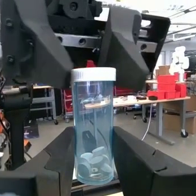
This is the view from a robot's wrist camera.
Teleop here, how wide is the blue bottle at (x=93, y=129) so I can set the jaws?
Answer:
21 mm
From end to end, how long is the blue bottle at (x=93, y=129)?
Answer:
62 mm
